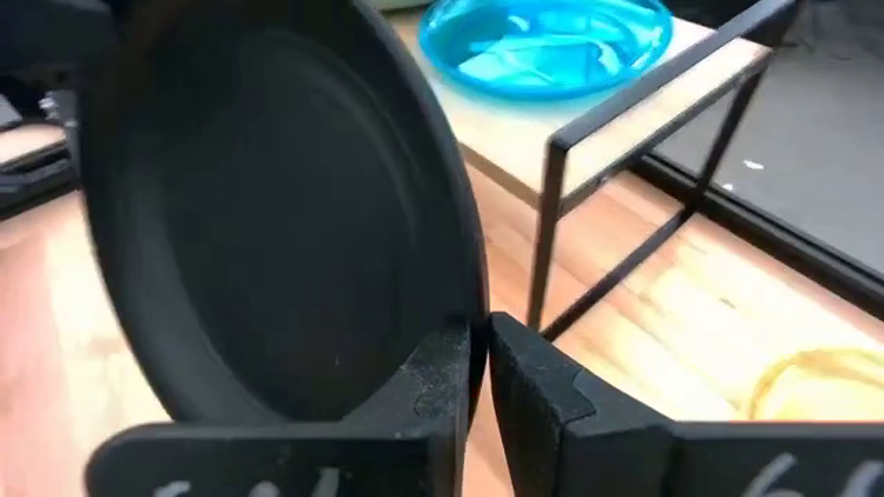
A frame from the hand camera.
the black plate at (283, 218) distance from fingertips: 81 millimetres
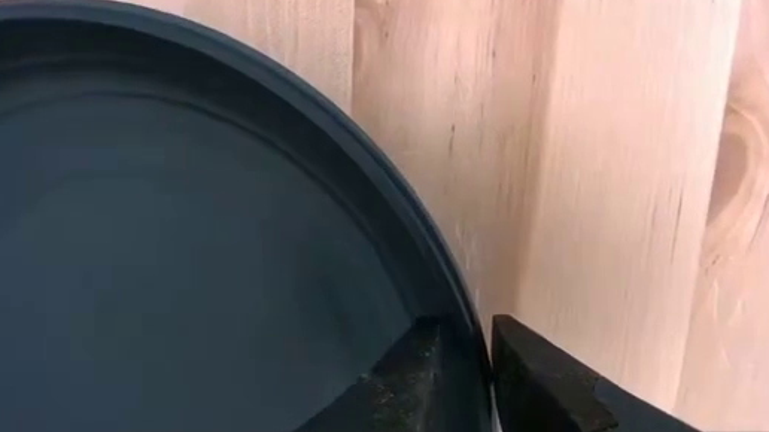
the black plate at (200, 259) distance from fingertips: 73 millimetres
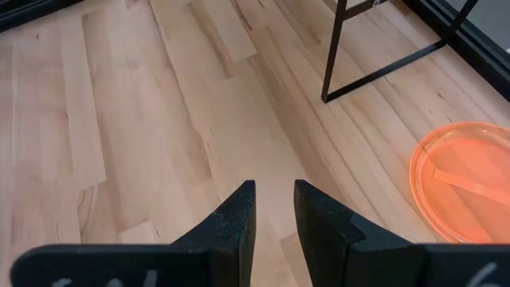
the translucent orange plate at (459, 168) distance from fingertips: 305 millimetres
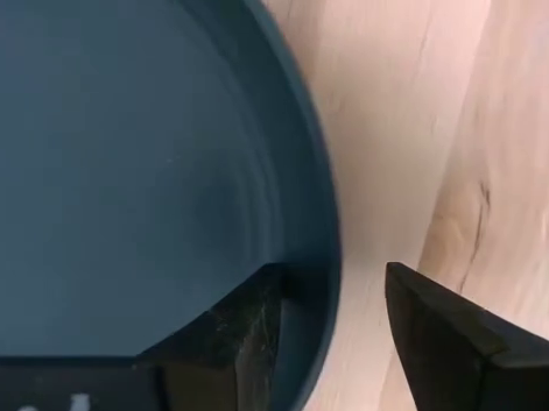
the black plate at (132, 172) distance from fingertips: 69 millimetres
